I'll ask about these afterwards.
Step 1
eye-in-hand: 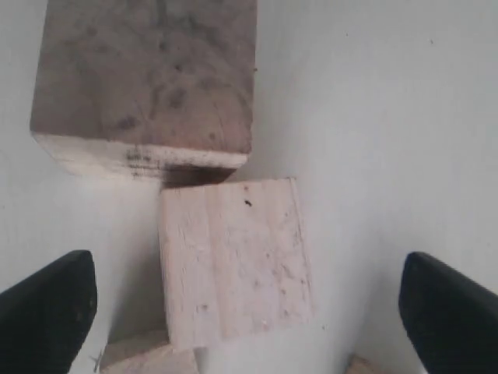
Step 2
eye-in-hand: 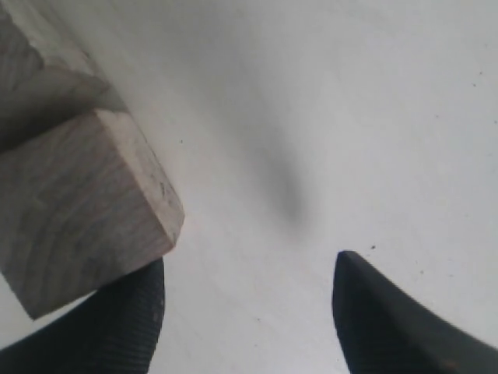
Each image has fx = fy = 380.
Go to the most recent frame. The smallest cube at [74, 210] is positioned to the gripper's left.
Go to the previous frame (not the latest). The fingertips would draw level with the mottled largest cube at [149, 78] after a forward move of 44 mm.
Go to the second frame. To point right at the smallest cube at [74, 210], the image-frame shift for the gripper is up.
